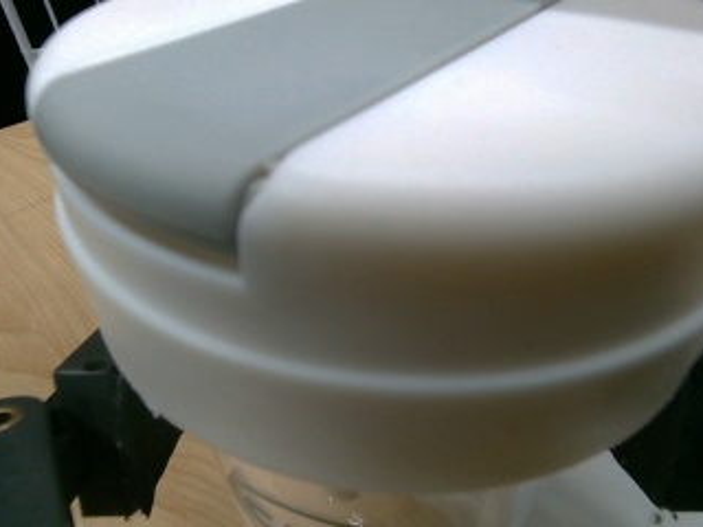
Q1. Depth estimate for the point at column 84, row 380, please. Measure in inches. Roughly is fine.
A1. 3 in.

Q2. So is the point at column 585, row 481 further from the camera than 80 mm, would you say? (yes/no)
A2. Yes.

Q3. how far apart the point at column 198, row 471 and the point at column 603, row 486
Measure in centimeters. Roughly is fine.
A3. 16 cm.

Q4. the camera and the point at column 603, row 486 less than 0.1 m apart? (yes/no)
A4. No.

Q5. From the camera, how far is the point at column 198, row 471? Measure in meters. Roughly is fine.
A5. 0.19 m.

